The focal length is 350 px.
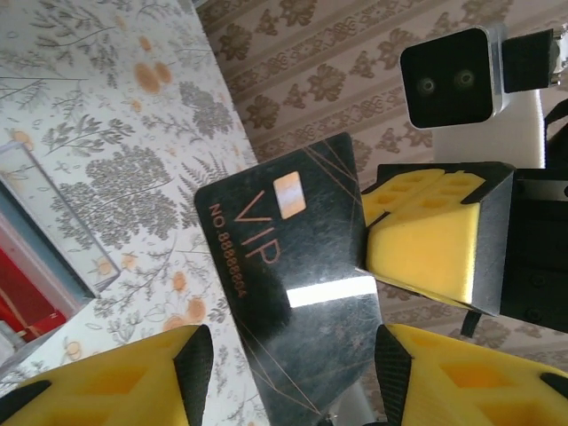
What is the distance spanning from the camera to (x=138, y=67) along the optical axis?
1.367 ft

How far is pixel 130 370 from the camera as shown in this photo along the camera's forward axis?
0.227ft

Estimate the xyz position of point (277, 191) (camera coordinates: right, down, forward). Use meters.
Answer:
(-0.002, -0.006, 0.088)

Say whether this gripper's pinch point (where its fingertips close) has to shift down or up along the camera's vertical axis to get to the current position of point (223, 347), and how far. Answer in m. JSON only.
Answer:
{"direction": "down", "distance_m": 0.124}

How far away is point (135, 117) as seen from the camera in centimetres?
38.7

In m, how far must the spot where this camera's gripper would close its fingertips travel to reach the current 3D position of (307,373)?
0.02

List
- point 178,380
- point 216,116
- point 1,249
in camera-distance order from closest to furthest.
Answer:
point 178,380 → point 1,249 → point 216,116

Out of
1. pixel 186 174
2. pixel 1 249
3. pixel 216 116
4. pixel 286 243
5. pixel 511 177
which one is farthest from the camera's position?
pixel 216 116

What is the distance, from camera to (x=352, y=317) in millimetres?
112

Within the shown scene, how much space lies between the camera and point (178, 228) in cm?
39.9

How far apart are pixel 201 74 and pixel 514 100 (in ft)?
1.63

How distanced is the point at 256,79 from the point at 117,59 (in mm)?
324

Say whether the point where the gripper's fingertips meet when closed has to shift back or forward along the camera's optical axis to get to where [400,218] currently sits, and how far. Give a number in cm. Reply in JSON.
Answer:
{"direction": "forward", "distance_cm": 2.3}

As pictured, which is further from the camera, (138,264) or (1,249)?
(138,264)

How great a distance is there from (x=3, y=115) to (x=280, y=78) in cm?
48.1

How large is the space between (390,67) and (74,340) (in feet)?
1.91

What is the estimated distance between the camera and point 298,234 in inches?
3.72

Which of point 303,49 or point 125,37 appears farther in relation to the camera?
point 303,49

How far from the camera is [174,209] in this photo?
402 mm

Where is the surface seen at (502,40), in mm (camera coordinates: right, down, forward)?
(91, -73, 145)

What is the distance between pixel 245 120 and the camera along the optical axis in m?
0.70

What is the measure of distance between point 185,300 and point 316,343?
30.1 centimetres

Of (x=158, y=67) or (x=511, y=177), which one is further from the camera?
(x=158, y=67)

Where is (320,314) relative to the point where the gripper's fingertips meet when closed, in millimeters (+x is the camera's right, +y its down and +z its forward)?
(8, -4, 10)

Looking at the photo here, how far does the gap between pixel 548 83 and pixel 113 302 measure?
32.8 cm

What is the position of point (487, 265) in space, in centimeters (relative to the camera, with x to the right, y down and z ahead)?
(7.2, 1.9, 12.3)

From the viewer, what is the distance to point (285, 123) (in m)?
0.68
